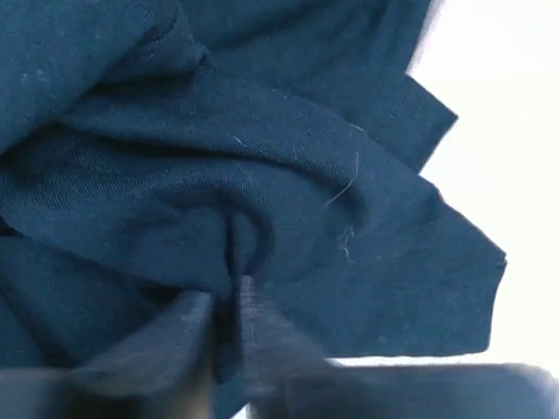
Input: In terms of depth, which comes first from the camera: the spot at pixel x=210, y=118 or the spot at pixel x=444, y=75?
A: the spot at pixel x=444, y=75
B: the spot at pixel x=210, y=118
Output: B
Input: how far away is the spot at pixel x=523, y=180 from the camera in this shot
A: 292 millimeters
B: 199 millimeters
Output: B
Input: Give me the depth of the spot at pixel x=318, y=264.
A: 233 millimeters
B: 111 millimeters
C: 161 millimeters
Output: C
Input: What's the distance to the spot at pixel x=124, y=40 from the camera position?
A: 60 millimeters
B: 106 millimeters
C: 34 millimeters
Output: B
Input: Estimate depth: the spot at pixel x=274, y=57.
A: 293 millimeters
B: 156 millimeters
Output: B
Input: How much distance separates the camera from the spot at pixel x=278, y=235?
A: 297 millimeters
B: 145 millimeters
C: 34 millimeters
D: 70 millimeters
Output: B
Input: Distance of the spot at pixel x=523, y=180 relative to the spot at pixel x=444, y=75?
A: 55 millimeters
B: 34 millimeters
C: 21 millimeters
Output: A
